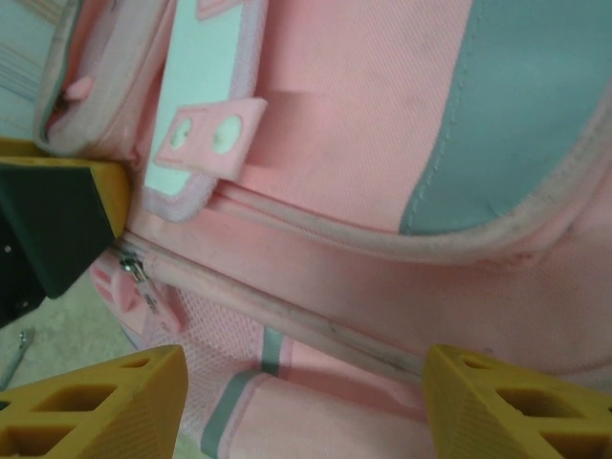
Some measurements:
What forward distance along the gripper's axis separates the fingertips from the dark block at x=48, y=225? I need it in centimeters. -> 5.0 cm
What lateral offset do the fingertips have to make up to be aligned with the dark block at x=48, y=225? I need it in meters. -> left 0.094 m
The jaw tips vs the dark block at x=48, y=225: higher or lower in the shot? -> lower
